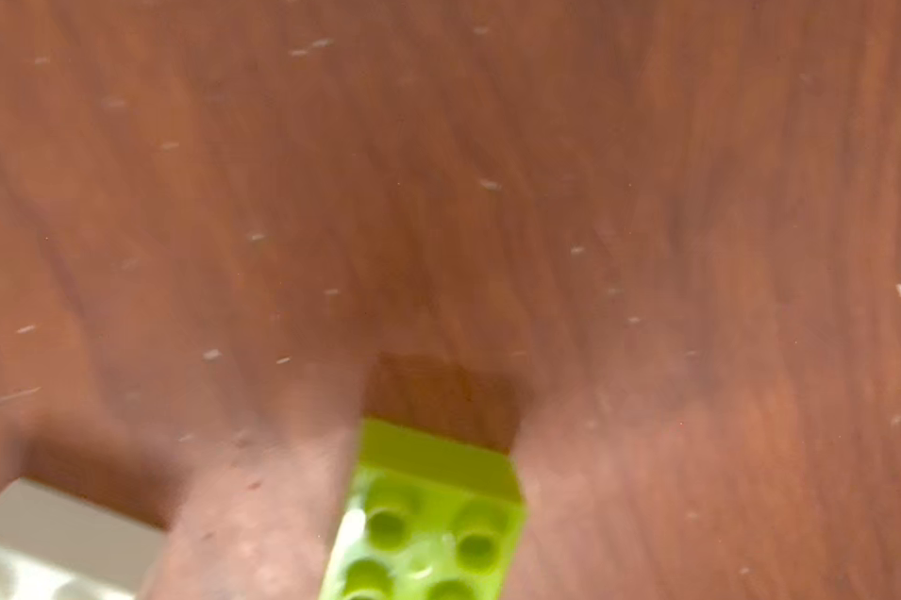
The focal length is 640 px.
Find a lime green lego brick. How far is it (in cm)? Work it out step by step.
Pixel: (431, 524)
Edges: (341, 521), (508, 564)
Apparent size = √((508 − 341)² + (564 − 521)²) = 172 px
Actual size ≈ 3.0 cm
Distance = focal length × actual size / apparent size = 640 × 3.0 / 172 = 11.2 cm
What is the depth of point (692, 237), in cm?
11.7
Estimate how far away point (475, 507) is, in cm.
11.0
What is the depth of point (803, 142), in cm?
11.4
